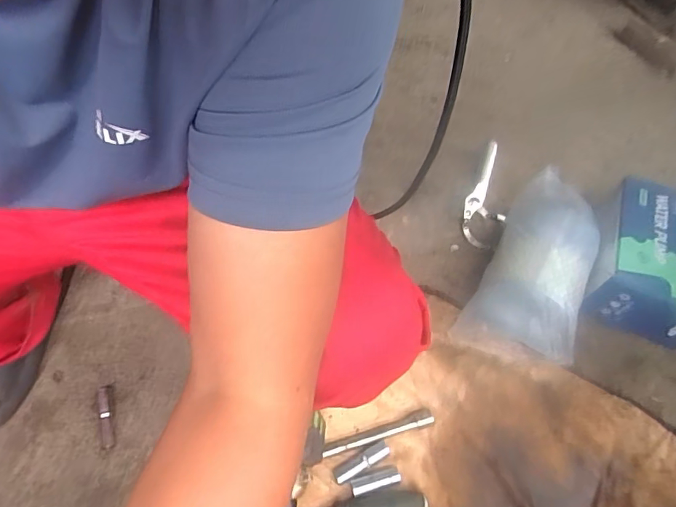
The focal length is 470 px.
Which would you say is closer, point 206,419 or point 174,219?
point 206,419

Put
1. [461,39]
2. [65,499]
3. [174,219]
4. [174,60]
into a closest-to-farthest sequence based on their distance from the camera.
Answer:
[174,60]
[461,39]
[174,219]
[65,499]

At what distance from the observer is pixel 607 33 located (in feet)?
3.98

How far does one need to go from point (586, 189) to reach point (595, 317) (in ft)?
0.85

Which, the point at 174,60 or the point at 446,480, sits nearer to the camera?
the point at 174,60

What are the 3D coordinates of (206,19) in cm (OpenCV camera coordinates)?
(-5.6, -9.9, 19.5)

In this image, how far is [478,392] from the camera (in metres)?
0.66

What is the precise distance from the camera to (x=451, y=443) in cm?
62.6

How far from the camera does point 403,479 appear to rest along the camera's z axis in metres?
0.60

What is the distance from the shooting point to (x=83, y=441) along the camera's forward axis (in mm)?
607

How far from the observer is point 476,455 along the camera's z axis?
0.62m

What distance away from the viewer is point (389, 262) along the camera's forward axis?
1.152 ft

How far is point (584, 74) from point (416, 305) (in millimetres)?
1061

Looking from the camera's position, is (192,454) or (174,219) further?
(174,219)

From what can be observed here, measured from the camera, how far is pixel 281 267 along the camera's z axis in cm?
23.2

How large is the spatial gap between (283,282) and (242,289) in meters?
0.02

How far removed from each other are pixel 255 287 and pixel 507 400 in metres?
0.54

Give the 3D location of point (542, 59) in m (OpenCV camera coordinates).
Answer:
(0.501, -0.477, 1.182)

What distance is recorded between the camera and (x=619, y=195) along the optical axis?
2.785 feet

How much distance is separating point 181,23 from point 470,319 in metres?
0.62

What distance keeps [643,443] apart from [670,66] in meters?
0.93

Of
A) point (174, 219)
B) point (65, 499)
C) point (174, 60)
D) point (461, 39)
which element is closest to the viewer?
point (174, 60)

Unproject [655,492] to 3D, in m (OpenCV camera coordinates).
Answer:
(0.381, 0.288, 0.585)
